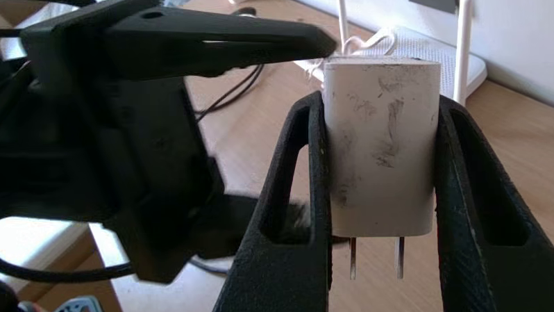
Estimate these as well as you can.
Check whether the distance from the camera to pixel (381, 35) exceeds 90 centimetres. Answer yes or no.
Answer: no
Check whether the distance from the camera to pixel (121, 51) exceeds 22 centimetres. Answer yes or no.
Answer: no
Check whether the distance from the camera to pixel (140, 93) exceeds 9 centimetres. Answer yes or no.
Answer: yes
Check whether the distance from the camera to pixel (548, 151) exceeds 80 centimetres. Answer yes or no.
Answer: no
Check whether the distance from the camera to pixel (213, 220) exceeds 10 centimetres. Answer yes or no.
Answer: yes
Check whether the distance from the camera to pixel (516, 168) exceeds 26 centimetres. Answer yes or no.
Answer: yes
